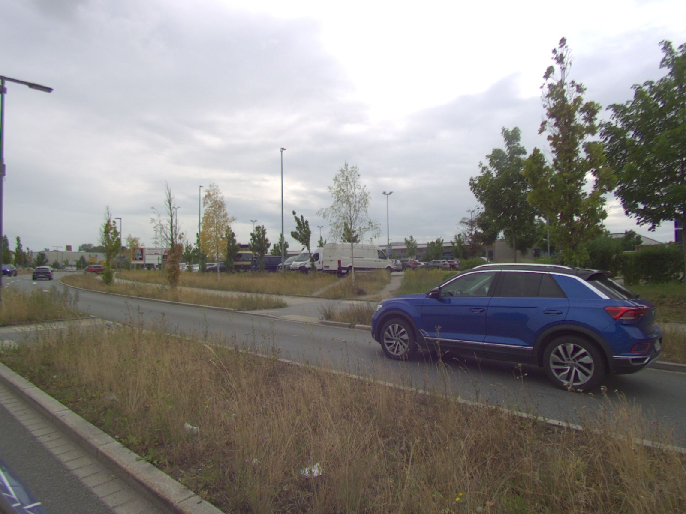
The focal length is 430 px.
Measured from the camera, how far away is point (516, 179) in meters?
15.7

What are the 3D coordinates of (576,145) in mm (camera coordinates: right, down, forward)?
(4801, -2231, 8869)

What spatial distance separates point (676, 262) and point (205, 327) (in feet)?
60.2

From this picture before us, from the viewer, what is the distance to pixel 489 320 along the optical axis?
593cm

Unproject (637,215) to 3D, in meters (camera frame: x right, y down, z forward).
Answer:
(9.41, -1.28, 13.85)

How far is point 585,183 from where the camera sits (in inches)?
349

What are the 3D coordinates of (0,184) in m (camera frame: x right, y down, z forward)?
(-10.33, -2.12, 12.71)

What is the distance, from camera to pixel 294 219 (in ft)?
101

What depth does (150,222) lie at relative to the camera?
4120 centimetres

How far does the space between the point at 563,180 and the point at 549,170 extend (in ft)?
1.15

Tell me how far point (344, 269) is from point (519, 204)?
56.6 ft

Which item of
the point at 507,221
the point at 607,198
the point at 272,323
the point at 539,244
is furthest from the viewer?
the point at 539,244

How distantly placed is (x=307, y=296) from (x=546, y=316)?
17.1 m

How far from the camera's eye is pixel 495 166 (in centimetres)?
1644

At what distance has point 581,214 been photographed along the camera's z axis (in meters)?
8.92

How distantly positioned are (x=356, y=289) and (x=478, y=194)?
24.9 ft

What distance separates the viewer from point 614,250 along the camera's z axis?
60.0ft

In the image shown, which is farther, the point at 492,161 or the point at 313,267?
the point at 313,267

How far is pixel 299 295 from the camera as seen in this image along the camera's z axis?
21.1 meters

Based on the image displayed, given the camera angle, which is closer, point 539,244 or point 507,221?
point 507,221

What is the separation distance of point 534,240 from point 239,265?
29128 millimetres

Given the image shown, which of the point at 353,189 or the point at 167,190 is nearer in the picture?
the point at 167,190

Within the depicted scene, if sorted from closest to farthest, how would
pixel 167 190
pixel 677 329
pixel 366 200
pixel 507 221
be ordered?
pixel 677 329, pixel 507 221, pixel 167 190, pixel 366 200
